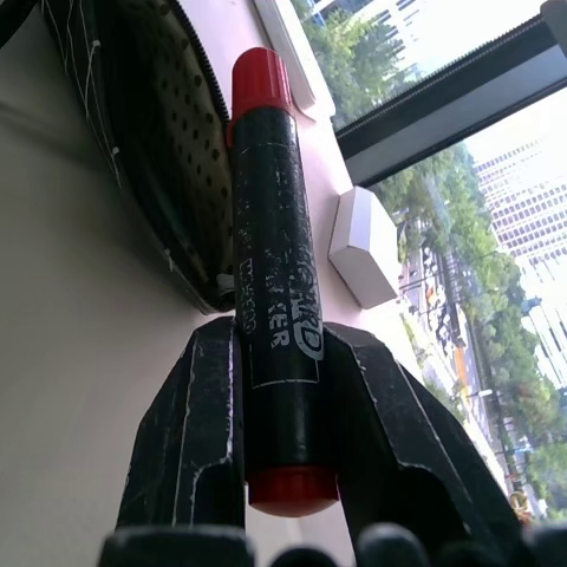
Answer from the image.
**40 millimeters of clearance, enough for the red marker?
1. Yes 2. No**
1.

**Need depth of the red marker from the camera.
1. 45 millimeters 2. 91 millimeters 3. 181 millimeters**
2.

